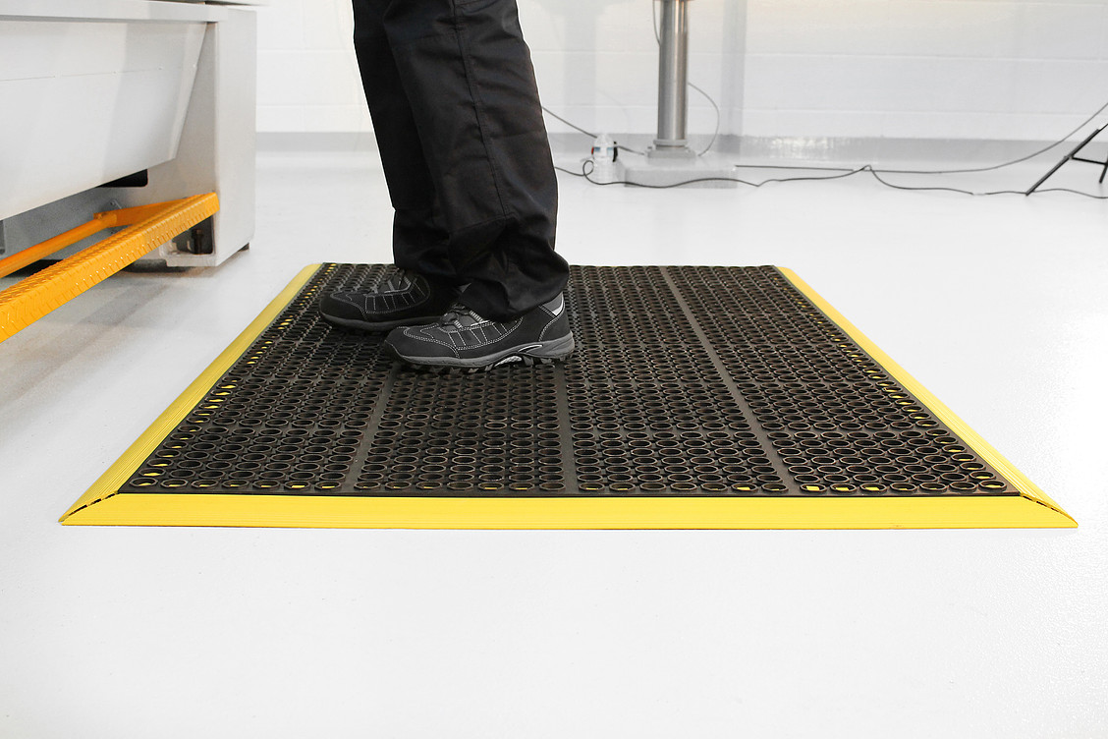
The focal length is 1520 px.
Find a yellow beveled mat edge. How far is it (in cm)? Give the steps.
Position in the image: (563, 516)
Edge pixels: (75, 516), (1067, 516)
Size in pixels = 1067 - 75 = 992 px
Actual size ≈ 109.5 cm
Depth = focal length · actual size / size in pixels = 1520 · 109.5 / 992 = 167.8 cm
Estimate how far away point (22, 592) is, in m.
1.544
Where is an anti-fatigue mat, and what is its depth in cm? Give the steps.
Position in the image: (574, 426)
Edge pixels: (62, 520), (1055, 504)
Size in pixels = √((1055 - 62)² + (520 - 504)²) = 993 px
Actual size ≈ 122.2 cm
Depth = focal length · actual size / size in pixels = 1520 · 122.2 / 993 = 187.1 cm
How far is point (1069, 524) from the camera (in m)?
1.673
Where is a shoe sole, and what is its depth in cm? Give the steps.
Position in the image: (493, 360)
Edge pixels: (394, 358), (571, 351)
Size in pixels = √((571 - 394)² + (358 - 351)²) = 177 px
Actual size ≈ 24.7 cm
Depth = focal length · actual size / size in pixels = 1520 · 24.7 / 177 = 212.1 cm
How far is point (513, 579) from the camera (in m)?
1.571
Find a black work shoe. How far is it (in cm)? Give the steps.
Position in the image: (485, 339)
Edge pixels: (383, 346), (572, 332)
Size in pixels = √((572 - 383)² + (346 - 332)²) = 190 px
Actual size ≈ 26.0 cm
Depth = focal length · actual size / size in pixels = 1520 · 26.0 / 190 = 208.0 cm
